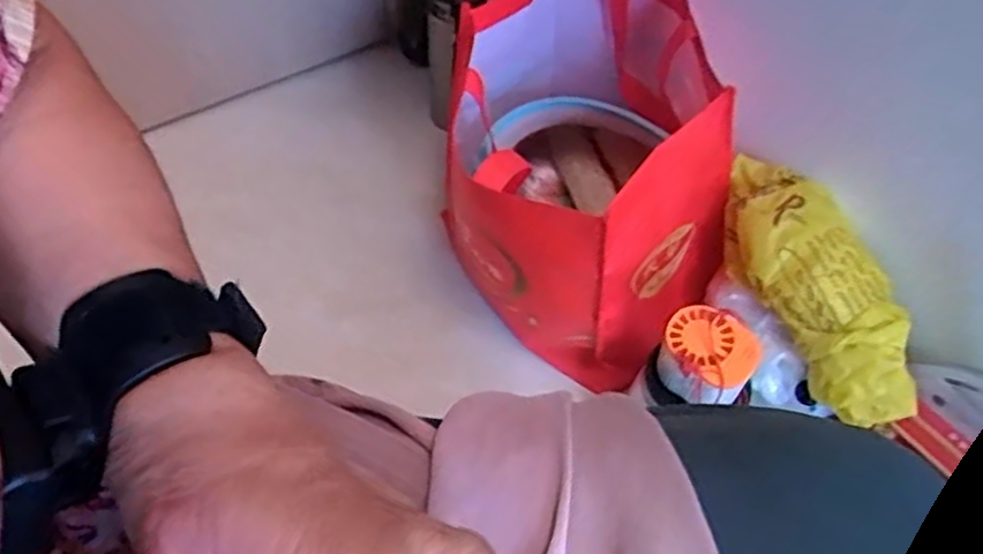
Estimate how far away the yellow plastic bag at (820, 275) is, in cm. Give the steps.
Edges: (735, 156), (910, 417)
Actual size ~ 24.9 cm
Size in pixels = sqrt((910 - 735)**2 + (417 - 156)**2) = 314 px
Focal length ~ 800 px
Distance from the camera = focal length * actual size / size in pixels = 800 * 24.9 / 314 = 63.4 cm
